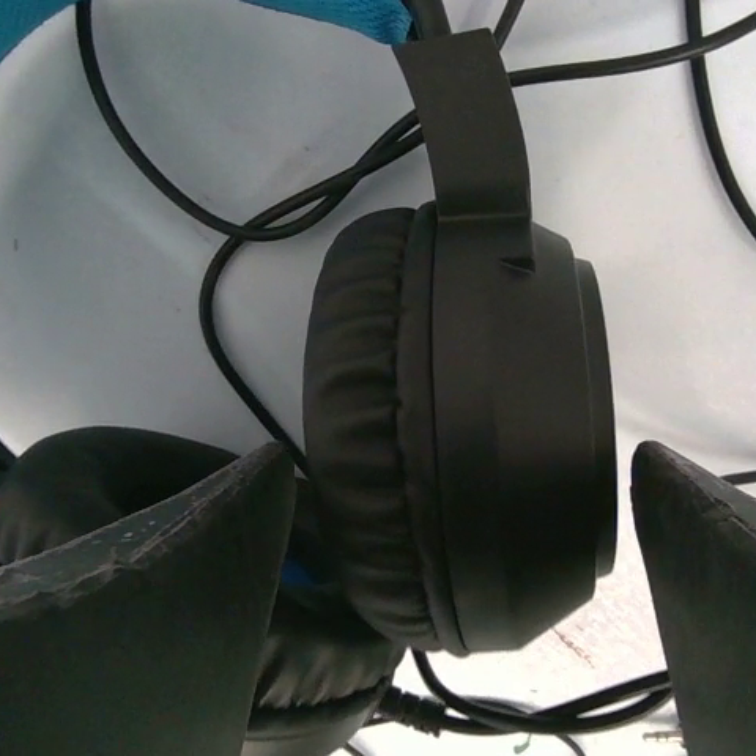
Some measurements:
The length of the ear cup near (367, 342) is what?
Approx. 7.9cm
